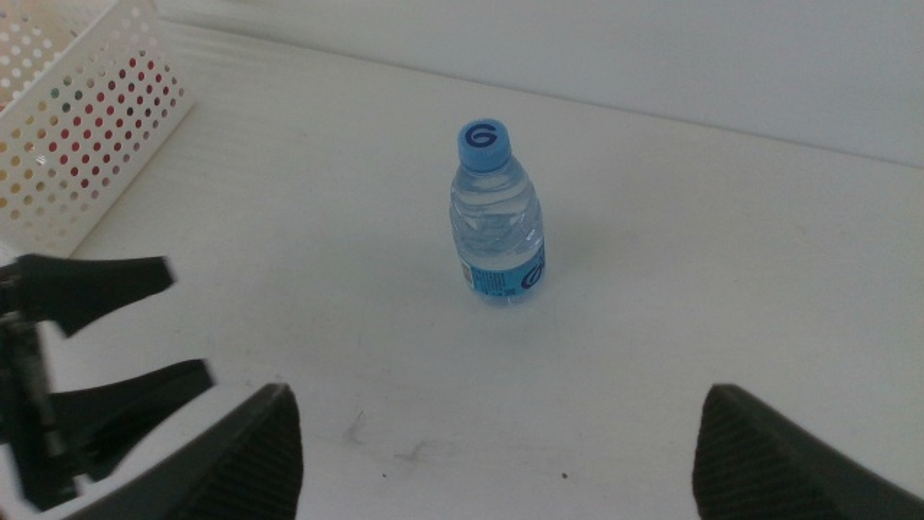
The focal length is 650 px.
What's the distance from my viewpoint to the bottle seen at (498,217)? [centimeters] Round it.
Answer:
41 cm
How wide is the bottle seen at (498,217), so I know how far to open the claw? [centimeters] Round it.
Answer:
6 cm
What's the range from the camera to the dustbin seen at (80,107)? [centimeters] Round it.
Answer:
54 cm
